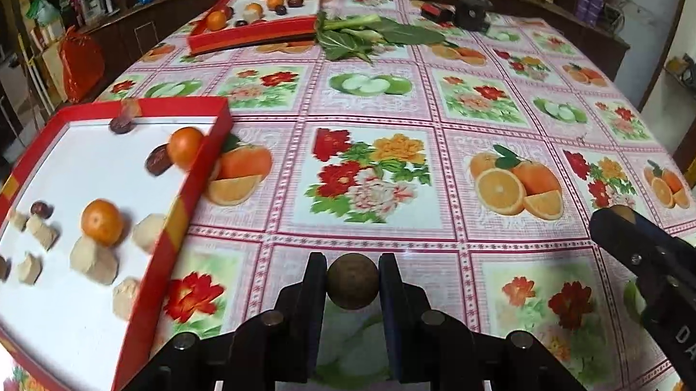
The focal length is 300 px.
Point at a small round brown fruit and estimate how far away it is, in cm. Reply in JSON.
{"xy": [353, 287], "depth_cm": 10.7}
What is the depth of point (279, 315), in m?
0.08
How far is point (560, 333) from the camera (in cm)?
13.3
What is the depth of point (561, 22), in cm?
97.9
